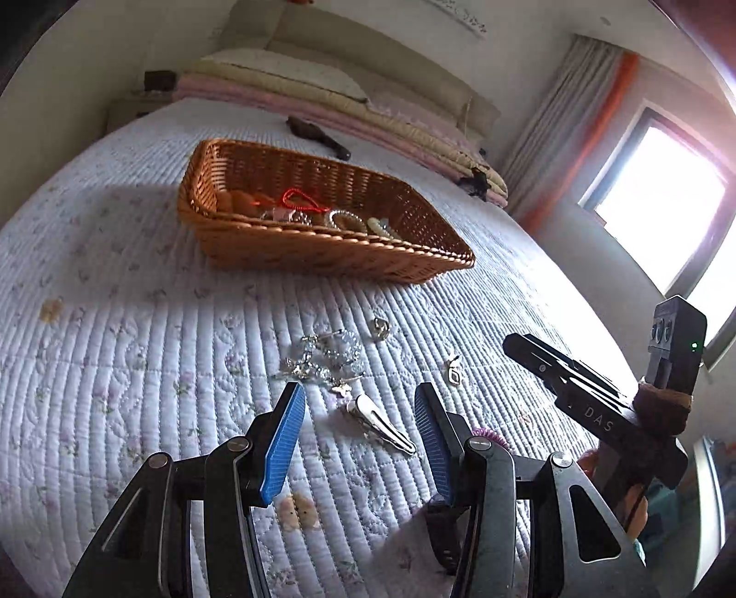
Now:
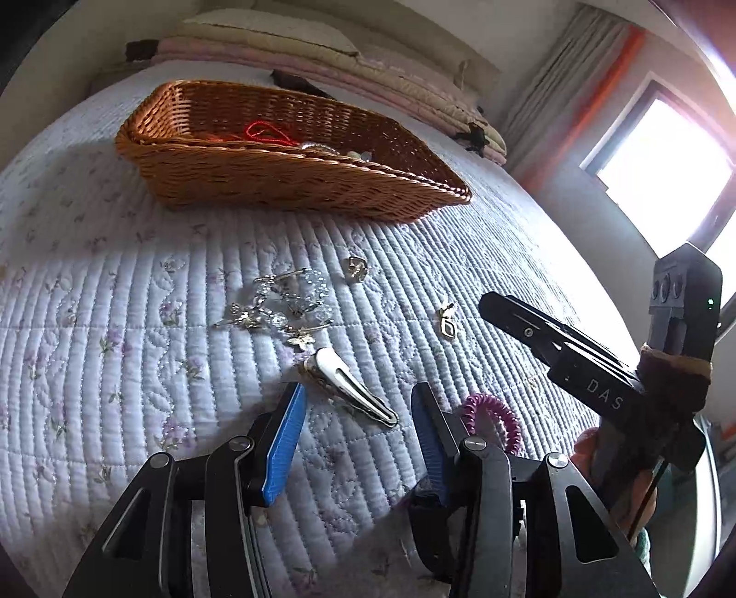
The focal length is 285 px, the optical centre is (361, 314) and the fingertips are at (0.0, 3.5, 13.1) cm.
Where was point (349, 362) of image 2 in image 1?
[378, 405]
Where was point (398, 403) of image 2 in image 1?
[416, 437]
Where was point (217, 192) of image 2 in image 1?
[263, 259]
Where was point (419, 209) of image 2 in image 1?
[430, 273]
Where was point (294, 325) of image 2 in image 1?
[335, 377]
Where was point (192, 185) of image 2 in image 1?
[243, 252]
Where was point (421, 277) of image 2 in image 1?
[431, 333]
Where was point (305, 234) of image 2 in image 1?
[338, 298]
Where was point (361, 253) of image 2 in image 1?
[383, 314]
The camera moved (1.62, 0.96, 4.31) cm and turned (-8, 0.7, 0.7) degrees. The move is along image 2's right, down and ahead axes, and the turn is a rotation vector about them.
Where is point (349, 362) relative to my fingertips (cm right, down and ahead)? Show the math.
Same point in image 1: (378, 405)
Lens distortion: small
With the camera's turn undone = (378, 405) rotated by (8, -0.7, -0.7) degrees = (375, 363)
Disparity in x = 375 − 349 = 26 px
Pixels from centre = 375 − 361 = 14 px
Depth = (focal length × move right − pixels from centre × move ahead) ÷ disparity = (285 × 1.62 − 14 × 4.31) ÷ 26 = (461.7 − 60.34) ÷ 26 = 401.36 ÷ 26 = 15.4 cm
Right of the camera = (x − centre x) × depth ÷ focal length = (349 − 361) × 15.4 ÷ 285 = -0.6 cm
Down from the camera = (y − centre y) × depth ÷ focal length = (362 − 314) × 15.4 ÷ 285 = 2.6 cm
Offset = (right, down, depth) − fingertips = (-0.6, 2.6, 15.4) − (0.0, 3.5, 13.1) = (-0.6, -0.9, 2.3) cm
Would closing now pinch that exact spot? no
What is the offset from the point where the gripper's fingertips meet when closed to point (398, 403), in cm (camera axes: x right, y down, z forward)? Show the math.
Same point in image 1: (416, 437)
Lens distortion: too large to triangulate
Depth ≈ 14.9 cm
Right of the camera ≈ 2.0 cm
Down from the camera ≈ 4.8 cm
Offset = (right, down, depth) − fingertips = (2.0, 4.8, 14.9) − (0.0, 3.5, 13.1) = (2.0, 1.3, 1.8) cm
Would closing now pinch that exact spot? maybe
